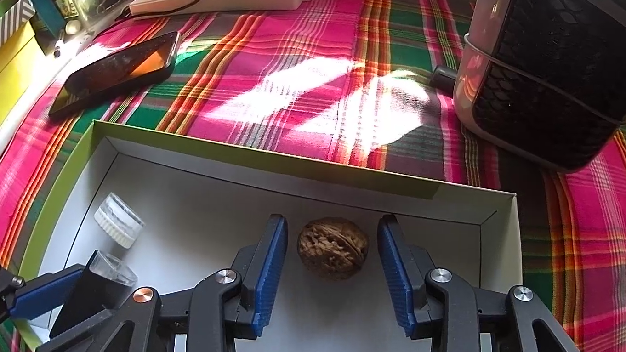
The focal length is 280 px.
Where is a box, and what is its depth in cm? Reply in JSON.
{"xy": [332, 341], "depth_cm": 10.4}
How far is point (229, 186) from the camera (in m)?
0.148
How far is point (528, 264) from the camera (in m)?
0.121
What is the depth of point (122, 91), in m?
0.201
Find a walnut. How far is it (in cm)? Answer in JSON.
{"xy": [332, 246], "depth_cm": 10.7}
